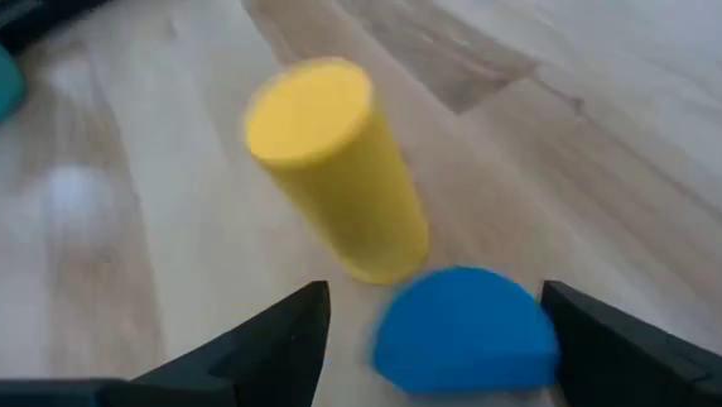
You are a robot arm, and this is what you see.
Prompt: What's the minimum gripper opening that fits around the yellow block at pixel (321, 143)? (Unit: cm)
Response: 2.8 centimeters

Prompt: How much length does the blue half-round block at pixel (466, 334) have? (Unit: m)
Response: 0.040 meters

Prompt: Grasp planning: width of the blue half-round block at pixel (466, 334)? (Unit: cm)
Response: 2.8 centimeters

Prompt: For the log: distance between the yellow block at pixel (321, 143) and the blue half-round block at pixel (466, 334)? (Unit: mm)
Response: 53 millimeters

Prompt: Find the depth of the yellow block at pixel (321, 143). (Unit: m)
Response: 0.085 meters

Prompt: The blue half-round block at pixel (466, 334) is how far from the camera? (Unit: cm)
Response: 9.3 centimeters

